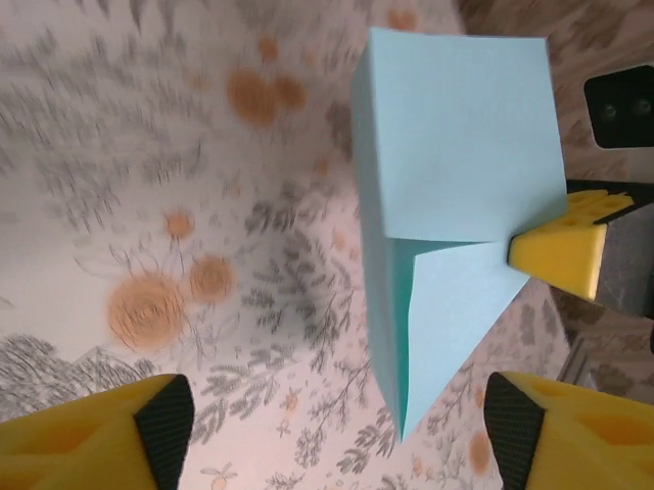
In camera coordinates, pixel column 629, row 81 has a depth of 19.8 centimetres.
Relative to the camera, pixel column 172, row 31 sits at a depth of 26.5 centimetres.
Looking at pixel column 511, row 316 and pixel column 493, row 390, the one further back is pixel column 511, row 316.
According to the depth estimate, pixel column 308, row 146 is 33.1 centimetres from the camera.
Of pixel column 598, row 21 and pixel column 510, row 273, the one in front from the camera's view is pixel column 510, row 273.
